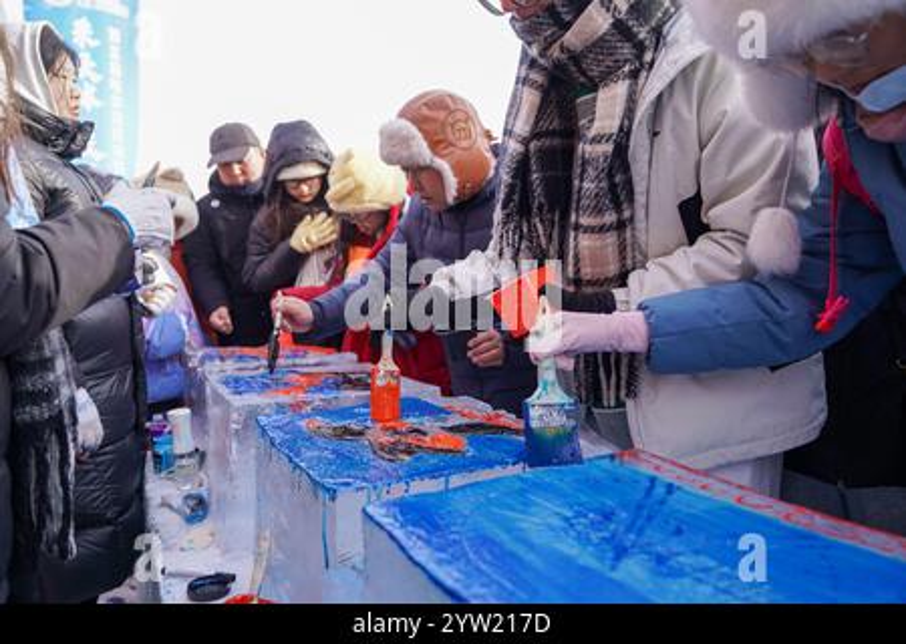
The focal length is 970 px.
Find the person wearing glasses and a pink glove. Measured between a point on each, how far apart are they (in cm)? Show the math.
Person wearing glasses: pixel (435, 244), depth ≈ 250.2 cm
Pink glove: pixel (590, 337), depth ≈ 147.7 cm
Gap in the image plane ≈ 33.7 cm
Depth gap = 250.2 − 147.7 = 102.5 cm
Distance = √(gap in the image plane² + depth gap²) = √(33.7² + 102.5²) = 107.9 cm
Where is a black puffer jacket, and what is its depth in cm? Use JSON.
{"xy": [103, 385], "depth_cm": 219.3}
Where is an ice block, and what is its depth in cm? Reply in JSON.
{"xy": [345, 488], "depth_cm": 127.4}
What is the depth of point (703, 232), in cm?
154.9
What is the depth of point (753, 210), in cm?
147.1
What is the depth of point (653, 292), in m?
1.507
